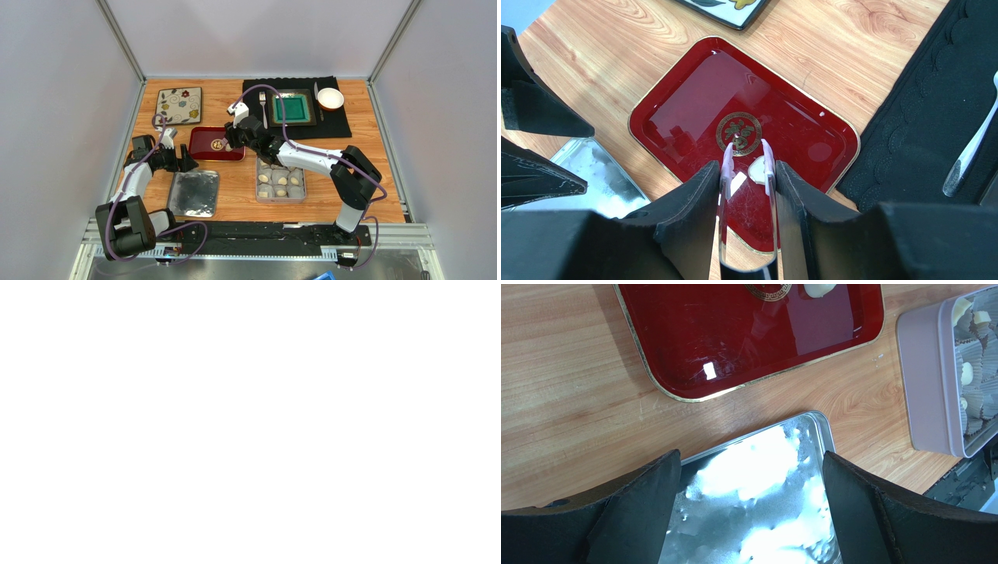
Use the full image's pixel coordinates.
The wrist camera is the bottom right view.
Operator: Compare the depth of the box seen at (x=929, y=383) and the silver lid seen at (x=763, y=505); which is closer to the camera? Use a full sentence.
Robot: The box seen at (x=929, y=383) and the silver lid seen at (x=763, y=505) differ in depth, and the closer of them is the silver lid.
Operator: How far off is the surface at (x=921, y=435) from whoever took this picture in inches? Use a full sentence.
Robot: In camera coordinates, the surface at (x=921, y=435) has a depth of 12.5 inches.
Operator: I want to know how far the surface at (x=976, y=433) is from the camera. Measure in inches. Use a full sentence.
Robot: The surface at (x=976, y=433) appears at a camera distance of 13.4 inches.
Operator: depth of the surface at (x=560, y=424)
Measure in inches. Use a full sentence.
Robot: From the lens, the surface at (x=560, y=424) is about 5.9 inches away.
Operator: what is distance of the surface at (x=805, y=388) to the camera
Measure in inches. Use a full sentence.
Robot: From where the picture was taken, the surface at (x=805, y=388) is about 9.4 inches away.
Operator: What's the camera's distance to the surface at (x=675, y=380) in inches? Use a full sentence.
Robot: The distance between the lens and the surface at (x=675, y=380) is 7.1 inches.
